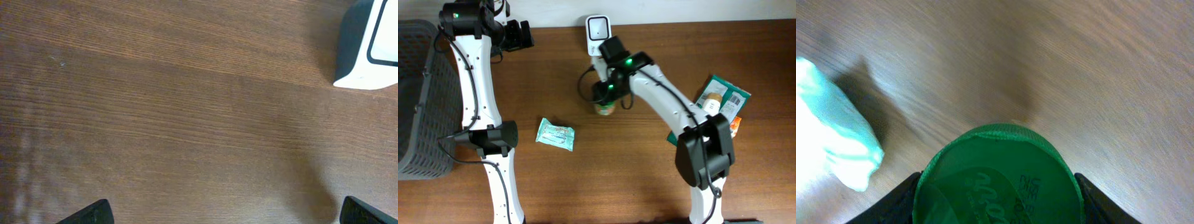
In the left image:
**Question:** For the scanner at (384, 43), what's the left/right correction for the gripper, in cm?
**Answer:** The left/right displacement of the scanner at (384, 43) relative to the tool tip is 20.0 centimetres to the right.

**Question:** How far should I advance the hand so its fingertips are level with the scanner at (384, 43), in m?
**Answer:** Along the gripper's pointing direction, the scanner at (384, 43) lies ahead of the fingertips by 0.242 metres.

